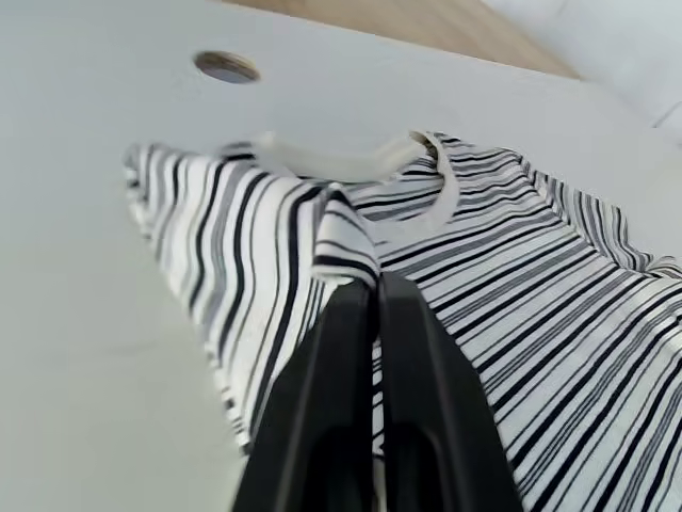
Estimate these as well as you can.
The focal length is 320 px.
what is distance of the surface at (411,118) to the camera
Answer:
321 millimetres
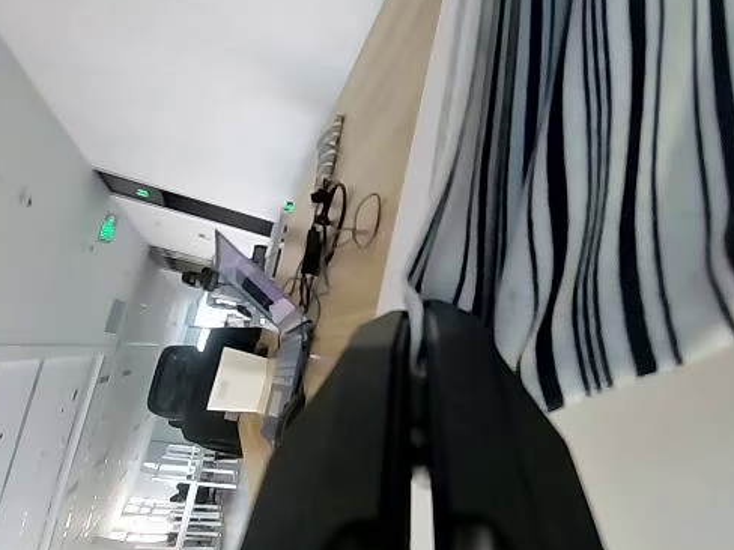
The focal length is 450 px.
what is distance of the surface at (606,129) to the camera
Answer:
127 millimetres
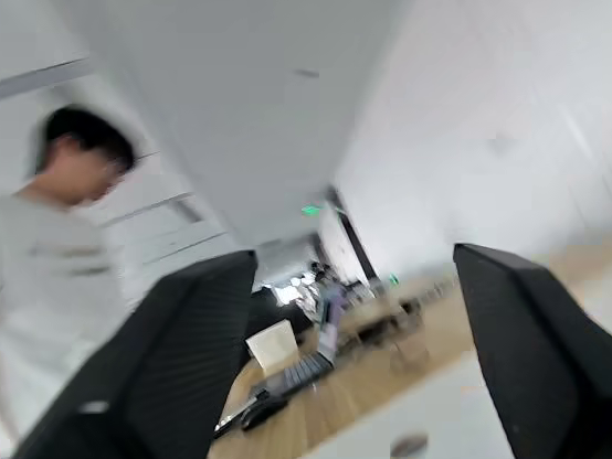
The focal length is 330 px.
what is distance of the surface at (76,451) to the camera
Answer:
48 millimetres
